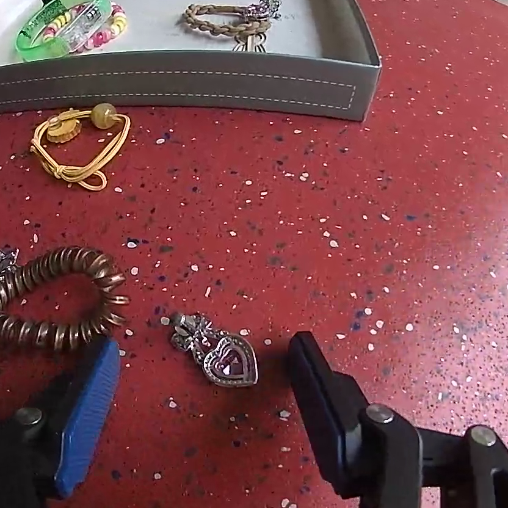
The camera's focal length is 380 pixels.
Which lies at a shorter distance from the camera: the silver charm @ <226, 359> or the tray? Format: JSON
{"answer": "silver charm"}

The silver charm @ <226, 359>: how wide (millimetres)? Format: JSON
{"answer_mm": 15}

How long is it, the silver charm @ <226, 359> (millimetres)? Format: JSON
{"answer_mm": 33}

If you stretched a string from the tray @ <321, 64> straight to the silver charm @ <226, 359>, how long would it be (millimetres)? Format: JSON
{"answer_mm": 133}

